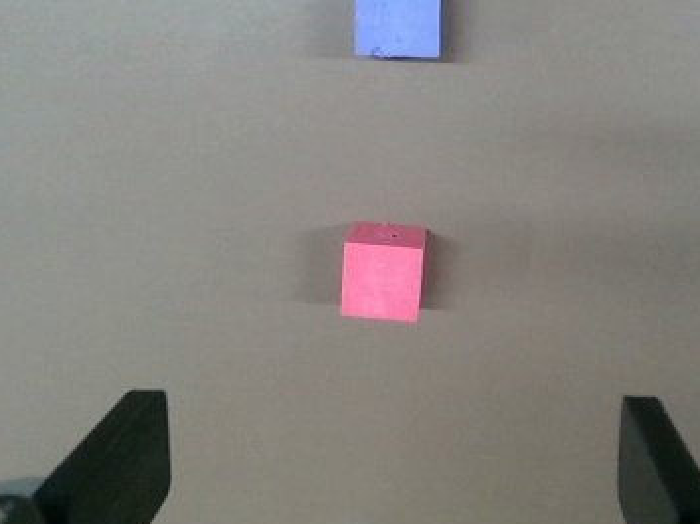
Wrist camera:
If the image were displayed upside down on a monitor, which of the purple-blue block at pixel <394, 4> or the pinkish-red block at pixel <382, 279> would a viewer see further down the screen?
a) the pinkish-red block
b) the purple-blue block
b

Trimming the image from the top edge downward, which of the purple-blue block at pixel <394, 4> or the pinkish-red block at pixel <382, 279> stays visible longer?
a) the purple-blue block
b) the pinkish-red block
b

